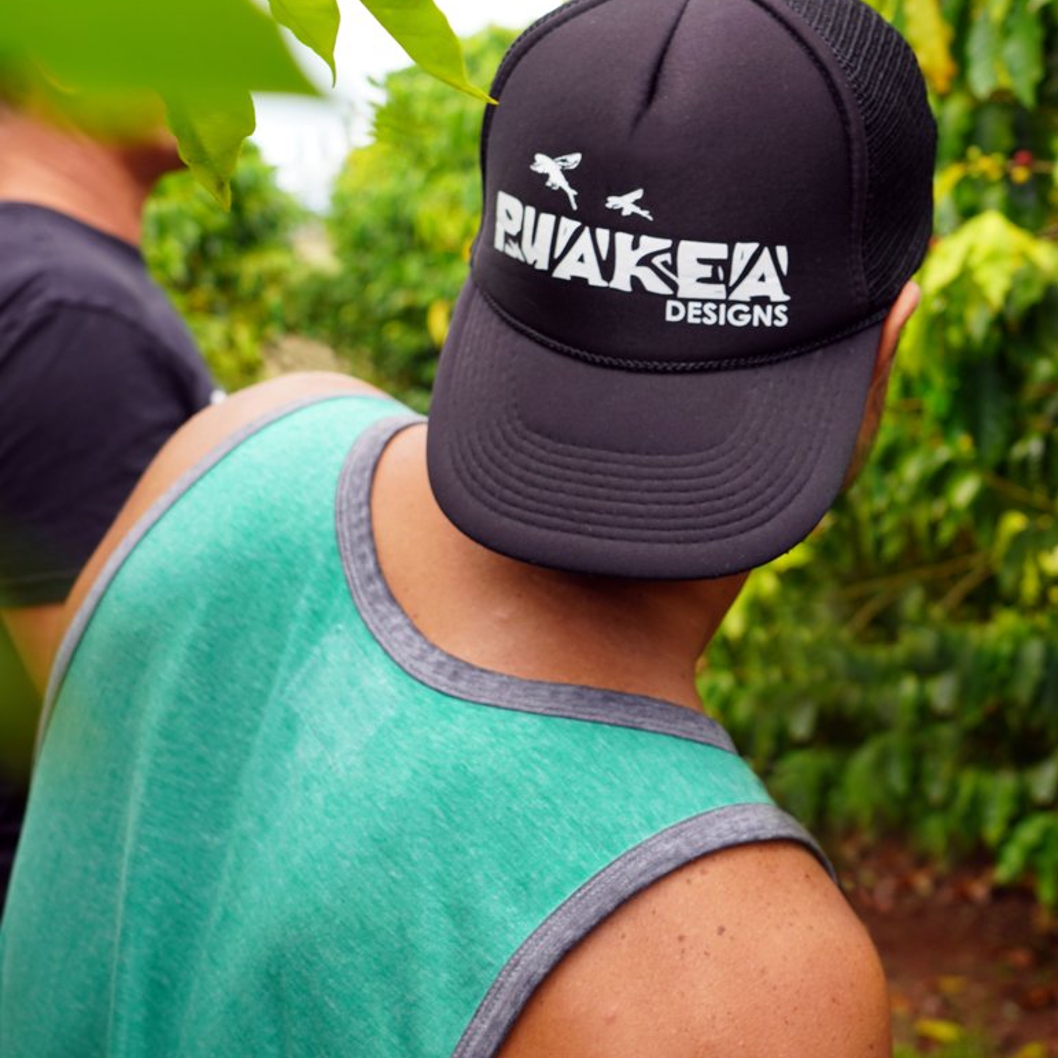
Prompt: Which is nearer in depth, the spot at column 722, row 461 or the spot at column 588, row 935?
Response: spot at column 588, row 935

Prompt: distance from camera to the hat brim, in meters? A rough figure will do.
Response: 0.86

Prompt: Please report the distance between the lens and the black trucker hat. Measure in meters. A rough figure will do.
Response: 0.85

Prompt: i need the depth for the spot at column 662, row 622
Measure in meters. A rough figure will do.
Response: 0.85

